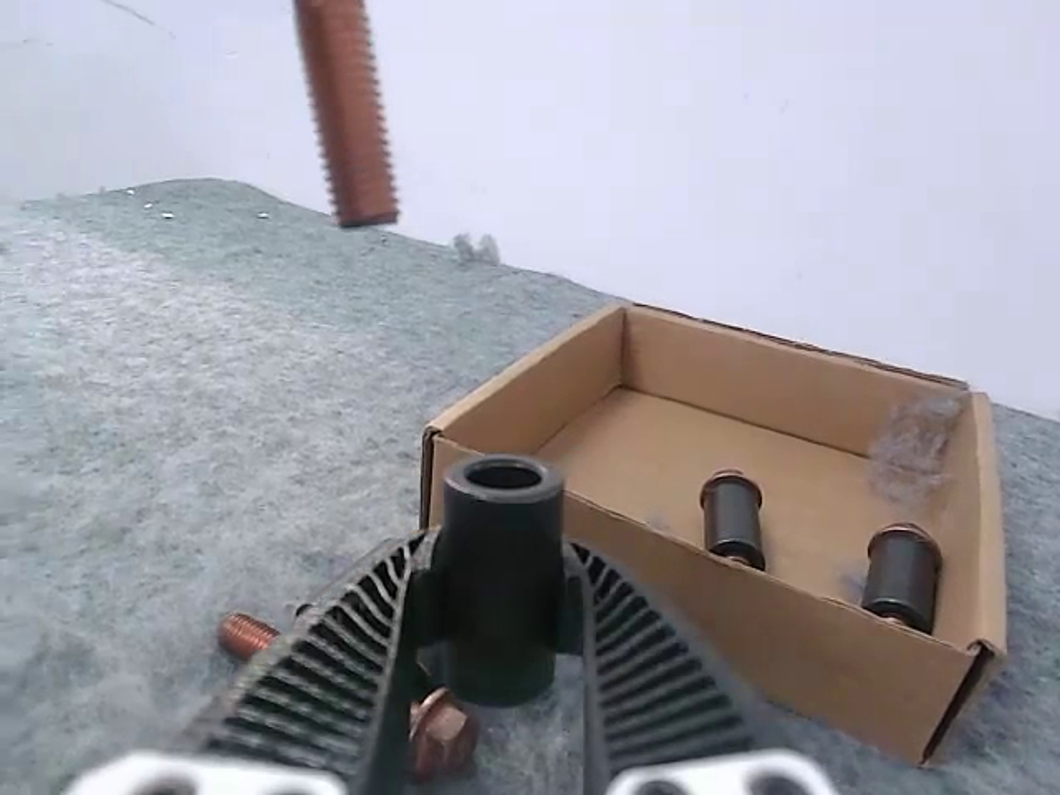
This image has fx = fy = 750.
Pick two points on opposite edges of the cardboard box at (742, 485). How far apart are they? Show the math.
Actual size ≈ 16.5 cm
Edge pixels: (499, 376), (1004, 603)
Apparent size = √((1004 − 499)² + (603 − 376)²) = 554 px
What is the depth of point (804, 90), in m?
0.402
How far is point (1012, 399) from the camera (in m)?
0.408
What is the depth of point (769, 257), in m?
0.444
